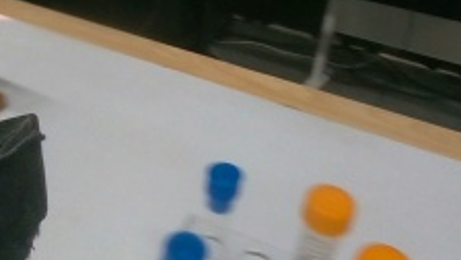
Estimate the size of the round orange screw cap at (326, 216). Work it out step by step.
Physical size ≈ 2.0 cm
Edge pixels: (322, 234), (334, 186)
Size in pixels = √((334 − 322)² + (234 − 186)²) = 49 px
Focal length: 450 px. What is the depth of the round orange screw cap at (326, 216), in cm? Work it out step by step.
Depth = focal length × physical size ÷ size in pixels = 450 × 2.0 ÷ 49 = 18.4 cm
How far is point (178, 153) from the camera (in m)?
0.398
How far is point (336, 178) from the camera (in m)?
0.388
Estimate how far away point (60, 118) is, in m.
0.426
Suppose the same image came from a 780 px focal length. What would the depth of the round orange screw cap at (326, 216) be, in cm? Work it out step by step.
Depth = focal length × physical size ÷ size in pixels = 780 × 2.0 ÷ 49 = 31.8 cm
